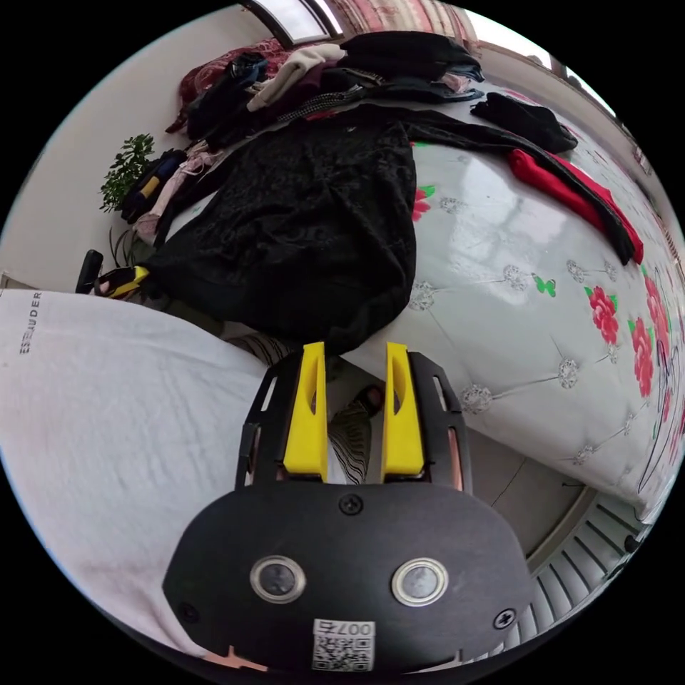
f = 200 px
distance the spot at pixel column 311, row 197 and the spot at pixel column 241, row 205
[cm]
approx. 16.3 cm
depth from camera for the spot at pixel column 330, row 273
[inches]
approx. 8.7 in
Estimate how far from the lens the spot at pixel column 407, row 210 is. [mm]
approx. 199 mm
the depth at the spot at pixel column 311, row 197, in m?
approx. 0.250 m
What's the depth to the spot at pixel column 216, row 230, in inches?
approx. 11.9 in
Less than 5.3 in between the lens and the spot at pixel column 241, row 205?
no
